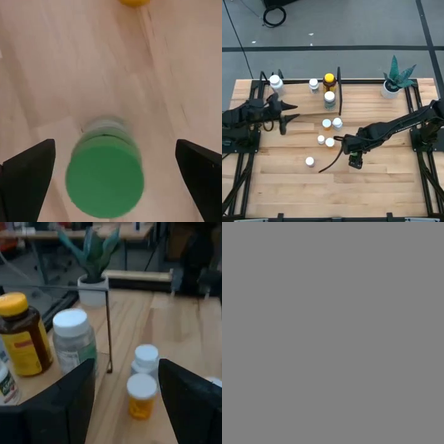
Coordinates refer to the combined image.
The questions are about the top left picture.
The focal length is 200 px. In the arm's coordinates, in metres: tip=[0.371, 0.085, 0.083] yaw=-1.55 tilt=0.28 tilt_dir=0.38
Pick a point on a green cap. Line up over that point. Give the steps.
Green cap: at (105, 176)
Going straight down, the gripper lands at: (118, 146)
Gap right in the picture ~ -0.007 m
Gap up in the picture ~ -0.014 m
Picture right, in the arm's axes = (cos(yaw), sin(yaw)) = (cos(-1.55), sin(-1.55)) = (0.021, -1.000)
Picture up, in the arm's axes = (-sin(yaw), cos(yaw)) = (1.000, 0.021)
Move = gap right * picture right + gap up * picture up = -0.007 * (0.021, -1.000) + (-0.014) * (1.000, 0.021) = (-0.014, 0.007) m
New position = tip + move = (0.371, 0.085) + (-0.014, 0.007) = (0.357, 0.092) m
Distance to move = sqrt((-0.014)**2 + 0.007**2) = 0.016 m
Lined up already (within 0.02 m)? 0.016 < 0.02, so yes
